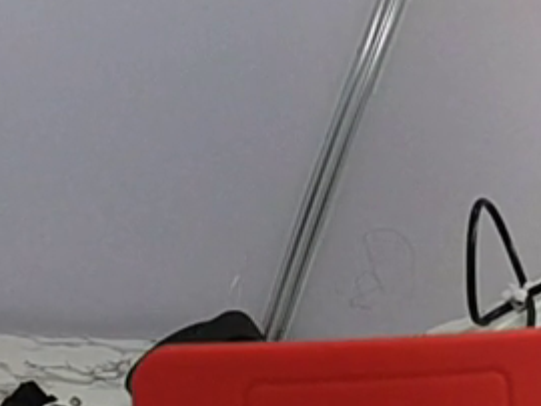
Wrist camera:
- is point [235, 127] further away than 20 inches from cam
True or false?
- True
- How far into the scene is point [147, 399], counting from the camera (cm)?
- 8.0 centimeters
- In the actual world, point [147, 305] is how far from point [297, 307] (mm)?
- 282 millimeters
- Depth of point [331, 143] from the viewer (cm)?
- 110.3 centimeters
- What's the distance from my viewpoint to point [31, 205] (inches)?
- 30.8 inches
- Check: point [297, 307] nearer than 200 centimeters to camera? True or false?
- True
